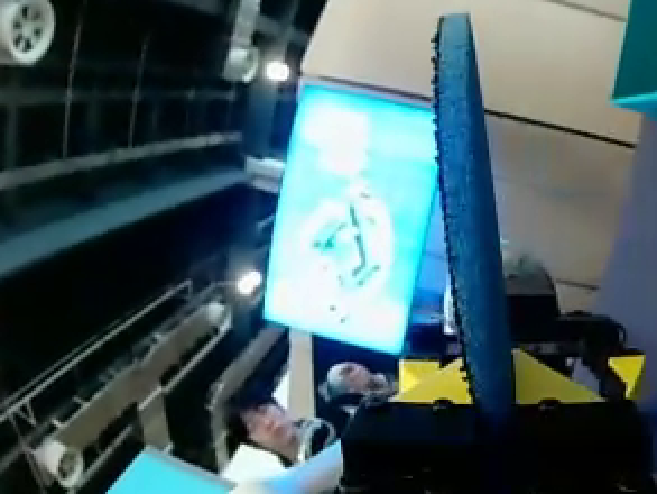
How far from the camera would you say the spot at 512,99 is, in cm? Around 179.5 centimetres.
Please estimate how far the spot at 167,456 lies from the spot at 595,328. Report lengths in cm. Around 316.4 centimetres.
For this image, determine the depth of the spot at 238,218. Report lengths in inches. Around 256.6 inches.
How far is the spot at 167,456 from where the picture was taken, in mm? Around 2808 millimetres.
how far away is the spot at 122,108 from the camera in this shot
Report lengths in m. Around 4.423 metres.
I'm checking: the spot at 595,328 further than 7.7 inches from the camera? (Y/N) Y.
